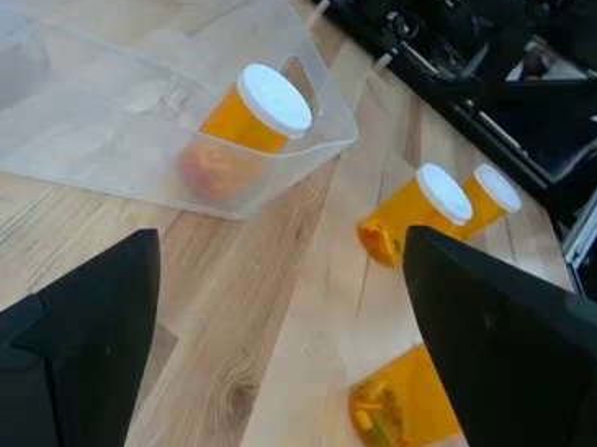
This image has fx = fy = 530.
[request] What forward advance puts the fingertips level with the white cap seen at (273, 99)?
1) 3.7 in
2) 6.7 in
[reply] 2
